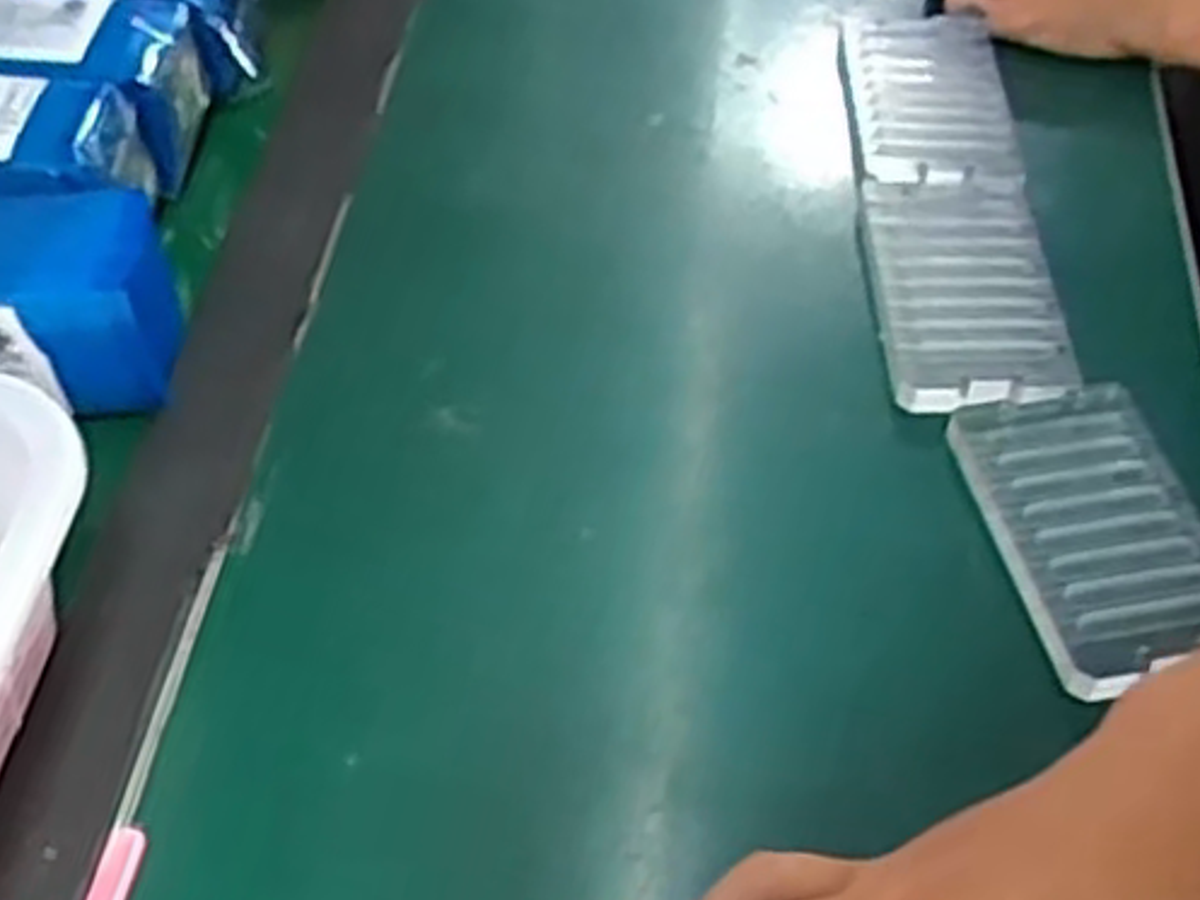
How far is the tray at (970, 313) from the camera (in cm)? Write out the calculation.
Edge pixels: (972, 180), (972, 408)
Actual size ≈ 9.0 cm
Apparent size = 408 − 180 = 228 px
Focal length ≈ 1470 px
Distance from the camera = focal length × actual size / apparent size = 1470 × 9.0 / 228 = 58.0 cm
